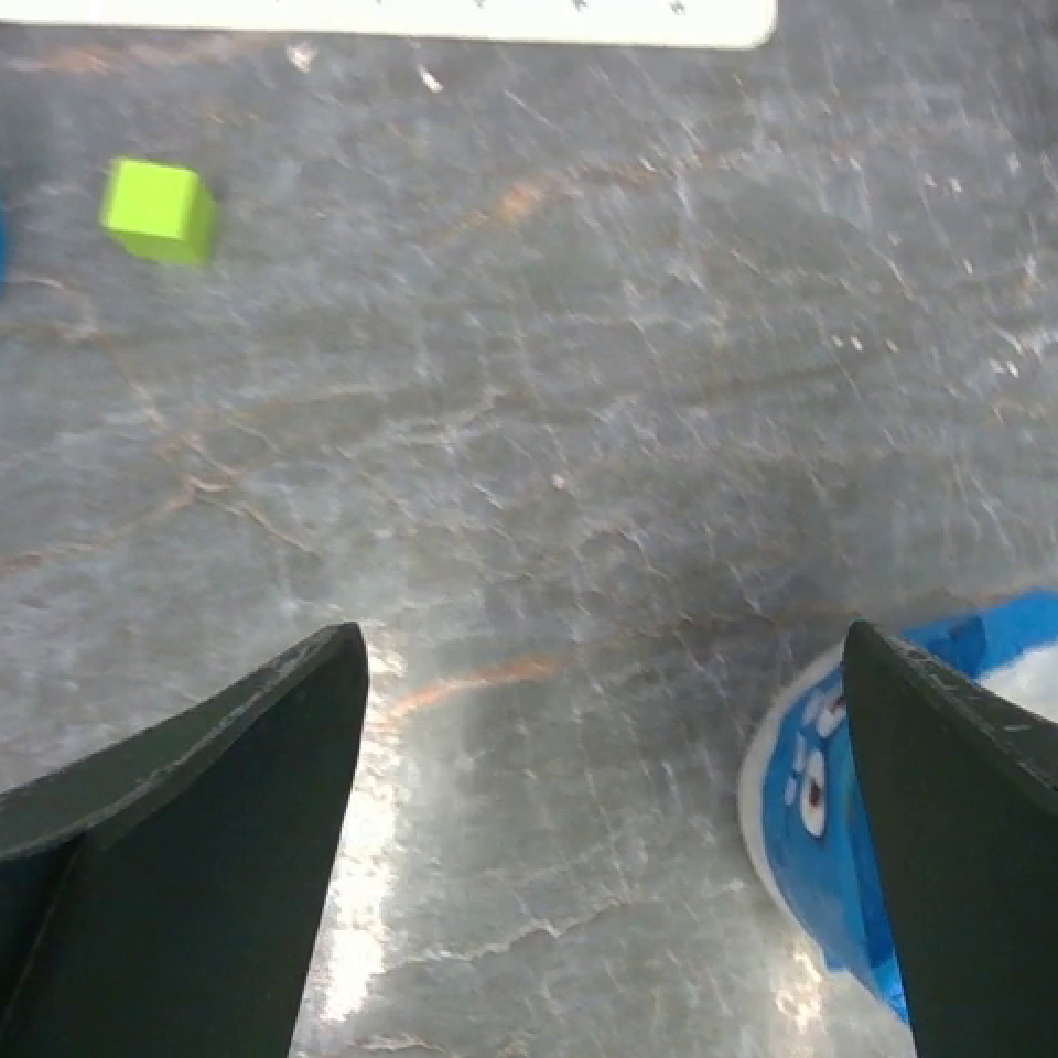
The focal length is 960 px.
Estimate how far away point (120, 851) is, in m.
0.07
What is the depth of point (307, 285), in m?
0.34
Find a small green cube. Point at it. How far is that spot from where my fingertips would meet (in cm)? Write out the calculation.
Where the fingertips would meet: at (604, 651), depth ≈ 14.9 cm
Small green cube: at (157, 203), depth ≈ 31.0 cm
Forward = object depth - fingertip depth = 31.0 - 14.9 = 16.1 cm
Right of the fingertips ≈ -14.8 cm
Down from the fingertips ≈ -12.6 cm
Straight-line distance = sqrt(forward^2 + right^2 + down^2) = sqrt(16.1^2 + (-14.8)^2 + (-12.6)^2) = 25.2 cm
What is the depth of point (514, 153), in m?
0.35
